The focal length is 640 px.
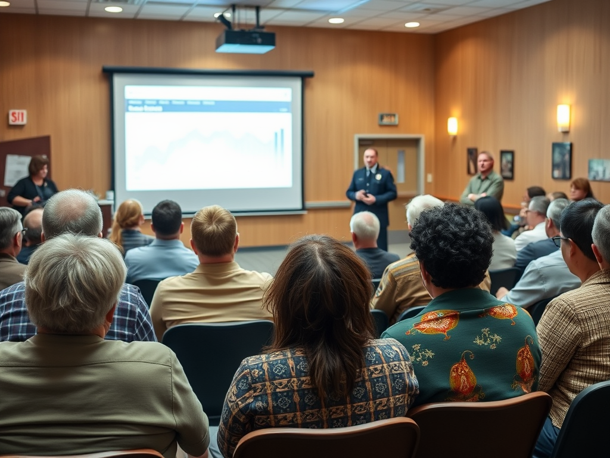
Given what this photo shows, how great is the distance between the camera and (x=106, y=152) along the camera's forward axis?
9.02m

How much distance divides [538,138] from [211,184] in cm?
463

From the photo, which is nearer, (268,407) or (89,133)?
(268,407)

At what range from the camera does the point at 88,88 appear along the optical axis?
8.80 m

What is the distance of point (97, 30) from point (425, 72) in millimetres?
5079

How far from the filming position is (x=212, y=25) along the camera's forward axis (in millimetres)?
9242

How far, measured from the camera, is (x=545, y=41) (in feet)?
26.8

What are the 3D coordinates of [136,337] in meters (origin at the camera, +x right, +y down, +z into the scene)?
(-0.58, 0.38, 2.22)

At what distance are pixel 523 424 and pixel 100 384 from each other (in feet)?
3.49

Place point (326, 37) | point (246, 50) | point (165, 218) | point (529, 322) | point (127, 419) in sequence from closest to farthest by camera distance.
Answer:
point (127, 419)
point (529, 322)
point (165, 218)
point (246, 50)
point (326, 37)

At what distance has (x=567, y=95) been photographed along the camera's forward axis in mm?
7910

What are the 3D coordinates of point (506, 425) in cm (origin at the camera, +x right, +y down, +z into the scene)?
(52, 50, 164)

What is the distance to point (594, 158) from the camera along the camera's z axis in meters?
7.55

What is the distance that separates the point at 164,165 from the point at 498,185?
4645mm

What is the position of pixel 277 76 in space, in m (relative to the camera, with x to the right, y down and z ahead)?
(-0.41, -2.28, 9.55)

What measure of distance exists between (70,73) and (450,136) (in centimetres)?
573

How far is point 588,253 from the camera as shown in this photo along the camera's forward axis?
230 centimetres

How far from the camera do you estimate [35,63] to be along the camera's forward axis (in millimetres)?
8492

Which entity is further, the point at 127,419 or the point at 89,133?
the point at 89,133

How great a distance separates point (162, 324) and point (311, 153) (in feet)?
23.7

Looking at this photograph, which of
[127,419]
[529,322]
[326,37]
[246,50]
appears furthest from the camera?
[326,37]

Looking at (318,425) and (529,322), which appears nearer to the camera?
(318,425)

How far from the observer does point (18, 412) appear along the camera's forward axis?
144cm
